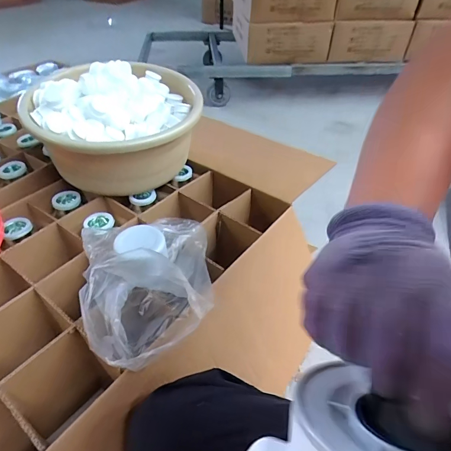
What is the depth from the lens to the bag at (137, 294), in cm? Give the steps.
Edges: (135, 225), (135, 371)
Real span parallel to the image plane ≈ 22.7 cm
Span in the image = 371 − 225 = 146 px
Focal length ≈ 350 px
Depth = focal length × real span ÷ span in the image = 350 × 22.7 ÷ 146 = 54.4 cm
